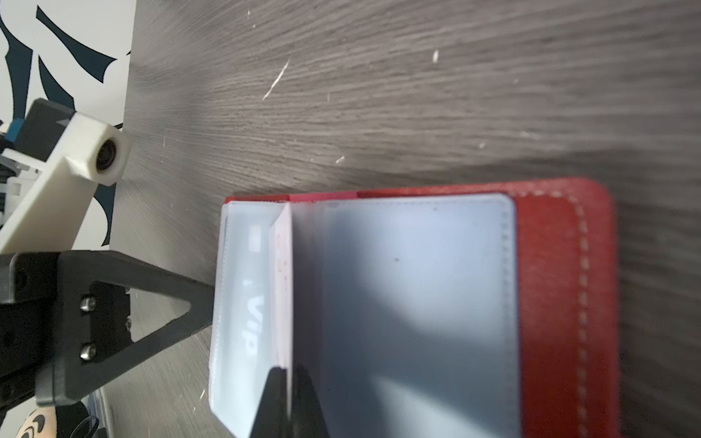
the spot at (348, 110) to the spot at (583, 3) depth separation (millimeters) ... 44
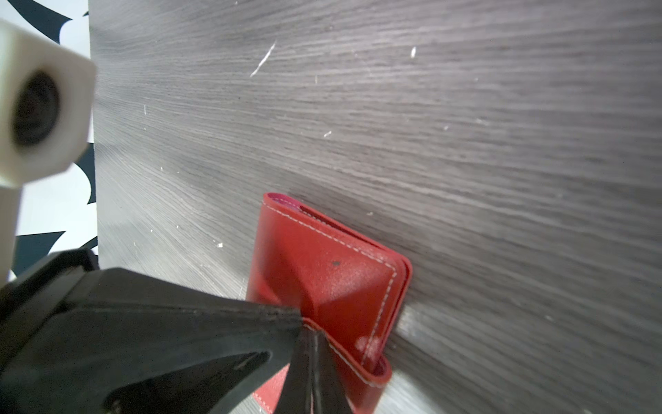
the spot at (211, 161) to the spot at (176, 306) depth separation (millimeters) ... 82
